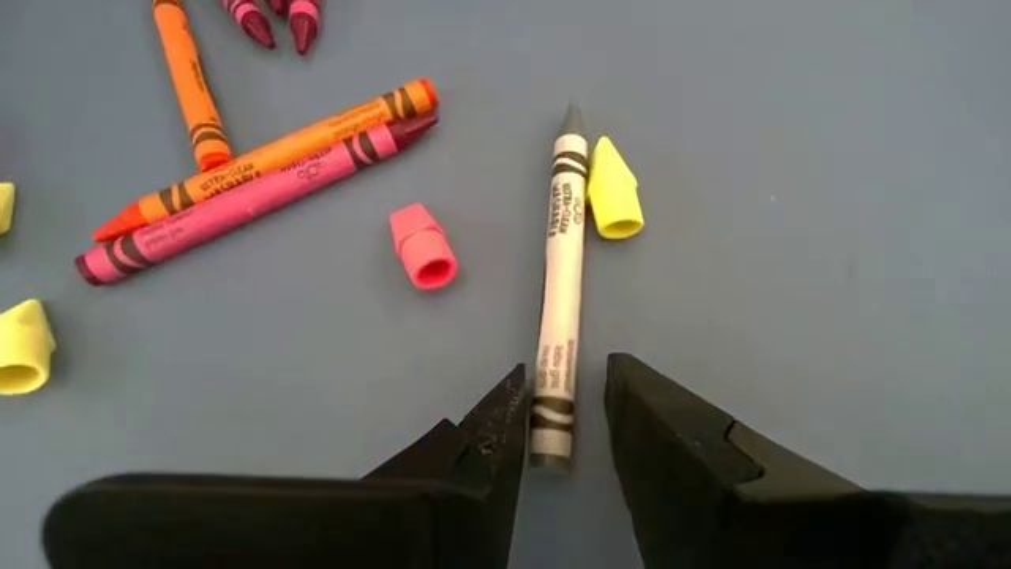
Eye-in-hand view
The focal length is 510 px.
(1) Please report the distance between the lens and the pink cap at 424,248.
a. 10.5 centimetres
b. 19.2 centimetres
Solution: a.
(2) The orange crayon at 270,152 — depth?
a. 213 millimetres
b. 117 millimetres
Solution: b.
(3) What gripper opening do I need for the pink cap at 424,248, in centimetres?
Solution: 1.1 centimetres
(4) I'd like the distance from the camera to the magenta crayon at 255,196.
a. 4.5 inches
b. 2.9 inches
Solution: a.
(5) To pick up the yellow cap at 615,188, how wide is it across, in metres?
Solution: 0.011 metres
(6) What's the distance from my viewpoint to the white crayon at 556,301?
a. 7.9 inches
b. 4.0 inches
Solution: b.
